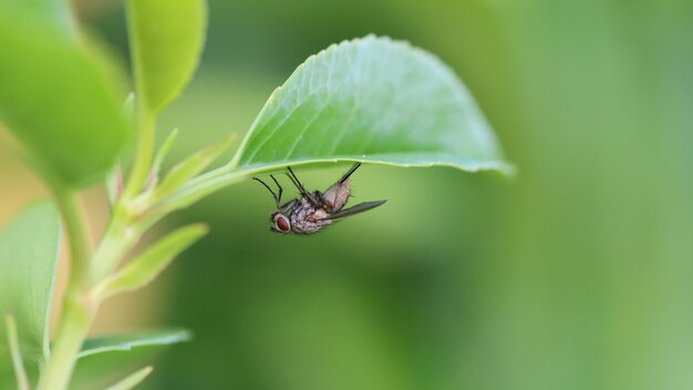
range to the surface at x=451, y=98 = 9.5 cm.
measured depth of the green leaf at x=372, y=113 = 8.7 cm.
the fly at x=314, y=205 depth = 10.6 cm.
